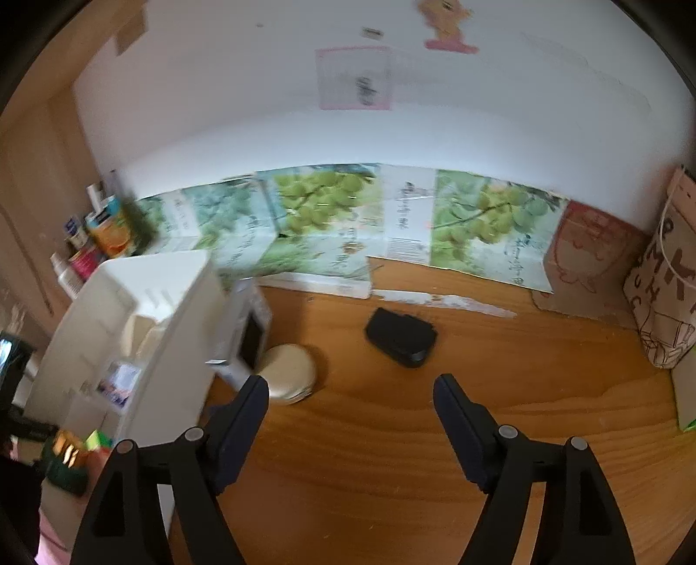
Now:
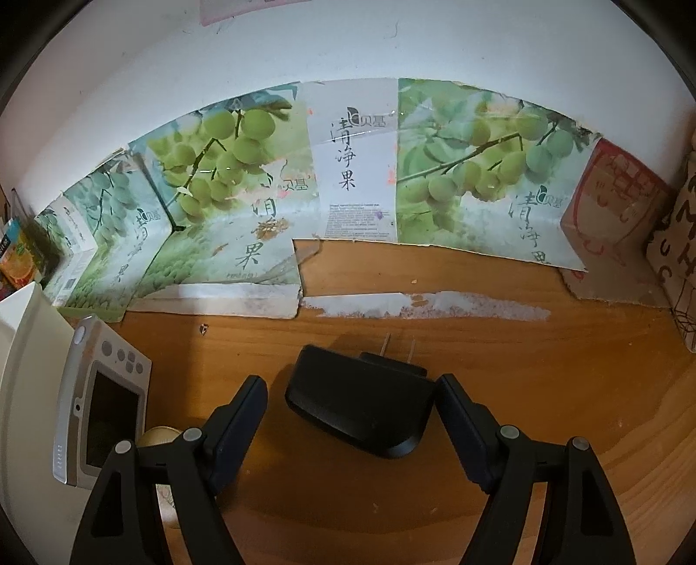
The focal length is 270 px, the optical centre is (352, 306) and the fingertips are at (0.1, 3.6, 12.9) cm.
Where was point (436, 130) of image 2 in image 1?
[457, 199]
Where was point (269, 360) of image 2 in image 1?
[352, 318]
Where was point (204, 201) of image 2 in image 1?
[306, 221]
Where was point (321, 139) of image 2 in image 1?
[389, 198]
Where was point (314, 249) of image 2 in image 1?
[380, 263]
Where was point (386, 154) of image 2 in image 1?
[427, 211]
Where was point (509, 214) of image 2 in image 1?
[504, 252]
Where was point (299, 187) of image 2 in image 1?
[372, 224]
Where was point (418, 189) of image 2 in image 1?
[445, 233]
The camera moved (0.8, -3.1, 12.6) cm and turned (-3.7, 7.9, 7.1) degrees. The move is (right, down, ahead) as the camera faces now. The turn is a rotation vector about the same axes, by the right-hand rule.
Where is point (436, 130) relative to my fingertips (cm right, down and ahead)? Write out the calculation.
Same point in image 1: (457, 199)
Lens distortion: too large to triangulate
Estimated depth ≈ 14.2 cm
Right of the camera ≈ 5.5 cm
Down from the camera ≈ -11.5 cm
From the fingertips = (right, down, depth) − fingertips = (5.5, -11.5, 14.2) − (0.1, 3.6, 12.9) = (5.4, -15.1, 1.3) cm
Between the fingers? no
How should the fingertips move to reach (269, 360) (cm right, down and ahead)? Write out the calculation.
Same point in image 1: (352, 318)
Lens distortion: small
Corrected for the turn = (352, 318) rotated by (3.7, -7.9, -7.1) degrees = (315, 303)
Shift in y = 303 − 360 = -57 px
Pixels from centre = 303 − 306 = -3 px
Depth = (focal length × move down − pixels from centre × move ahead) / shift = (270 × (-3.1) − (-3) × 12.6) / (-57) = (-837 − (-37.8)) / (-57) = -799.2 / (-57) = 14.0 cm
Right of the camera ≈ -4.5 cm
Down from the camera ≈ 3.0 cm
From the fingertips = (right, down, depth) − fingertips = (-4.5, 3.0, 14.0) − (0.1, 3.6, 12.9) = (-4.6, -0.6, 1.1) cm
Between the fingers? maybe
